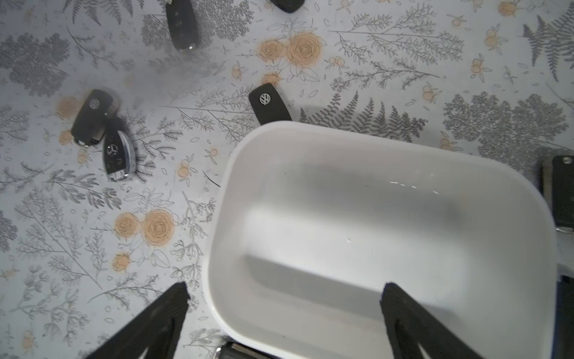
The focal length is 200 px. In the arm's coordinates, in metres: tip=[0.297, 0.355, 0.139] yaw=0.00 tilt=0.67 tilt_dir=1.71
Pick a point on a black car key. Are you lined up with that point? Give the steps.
Black car key: pixel (270, 109)
Going straight down, the gripper lands at: (297, 255)
Error right in the image ≈ -0.029 m
Error up in the image ≈ 0.147 m
Image right, in the arm's axes = (cos(yaw), sin(yaw)) = (cos(0.00), sin(0.00)) = (1.000, 0.000)
Image up, in the arm's axes = (-sin(yaw), cos(yaw)) = (0.000, 1.000)
Move = error right · image right + error up · image up = -0.029 · (1.000, 0.000) + 0.147 · (0.000, 1.000) = (-0.029, 0.147) m
Target = tip + move = (0.297, 0.355) + (-0.029, 0.147) = (0.268, 0.502) m
Length of the move = √((-0.029)² + 0.147²) = 0.150 m
Lined up (within 0.02 m)? 0.150 ≥ 0.02, so no
